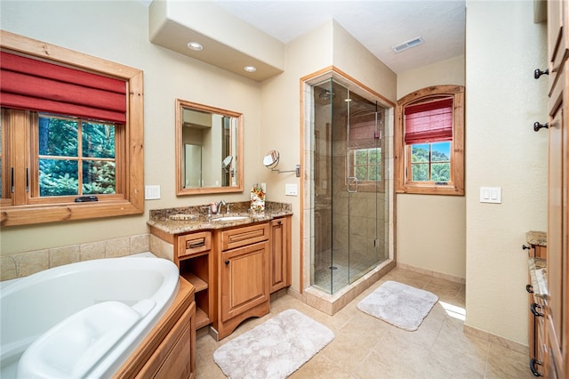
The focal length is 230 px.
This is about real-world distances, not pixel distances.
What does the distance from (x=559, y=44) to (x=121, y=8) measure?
107 inches

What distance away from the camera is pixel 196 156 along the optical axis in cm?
240

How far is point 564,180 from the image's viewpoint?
2.11ft

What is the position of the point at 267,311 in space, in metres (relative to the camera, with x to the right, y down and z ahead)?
(-0.16, 1.15, 2.20)

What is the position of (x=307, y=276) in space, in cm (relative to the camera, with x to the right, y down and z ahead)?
(24, 90, 244)

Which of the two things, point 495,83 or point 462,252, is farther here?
point 462,252

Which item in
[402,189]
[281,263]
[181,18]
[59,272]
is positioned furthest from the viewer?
[402,189]

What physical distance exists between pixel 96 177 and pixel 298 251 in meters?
1.93

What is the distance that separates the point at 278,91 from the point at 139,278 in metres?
2.24

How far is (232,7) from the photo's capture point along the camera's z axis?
6.79 feet

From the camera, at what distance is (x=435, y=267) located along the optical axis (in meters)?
3.03

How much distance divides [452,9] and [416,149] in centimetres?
156

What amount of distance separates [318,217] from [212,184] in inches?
47.2

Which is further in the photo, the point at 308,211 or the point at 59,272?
the point at 308,211

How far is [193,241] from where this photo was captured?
176 centimetres

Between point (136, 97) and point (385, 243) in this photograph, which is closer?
point (136, 97)

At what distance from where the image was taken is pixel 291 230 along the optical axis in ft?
8.20

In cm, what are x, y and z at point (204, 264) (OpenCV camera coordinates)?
(-67, 62, 194)

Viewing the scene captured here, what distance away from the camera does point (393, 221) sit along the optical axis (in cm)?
330

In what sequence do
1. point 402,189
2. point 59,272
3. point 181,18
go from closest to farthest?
point 59,272
point 181,18
point 402,189

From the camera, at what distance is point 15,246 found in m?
1.55

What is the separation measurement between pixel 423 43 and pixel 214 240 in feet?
9.80

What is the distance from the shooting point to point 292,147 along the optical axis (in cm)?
250
